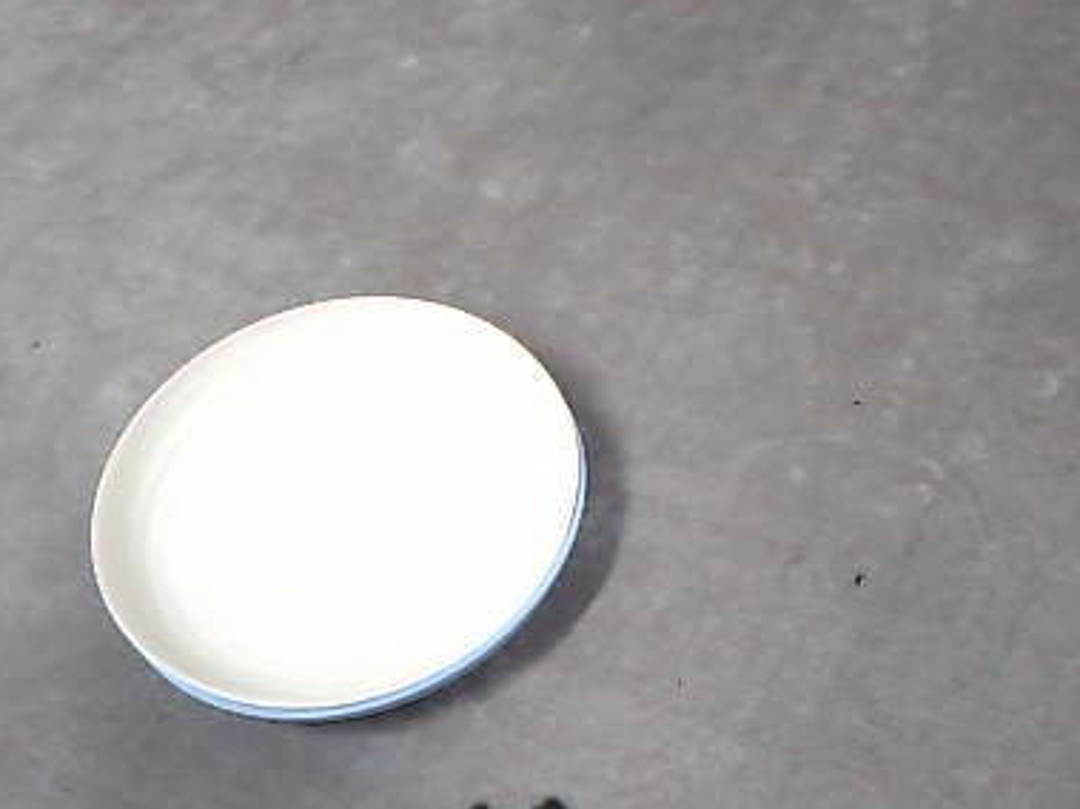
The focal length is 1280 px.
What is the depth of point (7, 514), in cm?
59.7
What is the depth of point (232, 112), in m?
0.74
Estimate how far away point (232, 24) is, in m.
0.80
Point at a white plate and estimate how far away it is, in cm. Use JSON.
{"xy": [331, 499], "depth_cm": 54.6}
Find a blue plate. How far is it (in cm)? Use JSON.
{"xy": [559, 528], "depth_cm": 50.2}
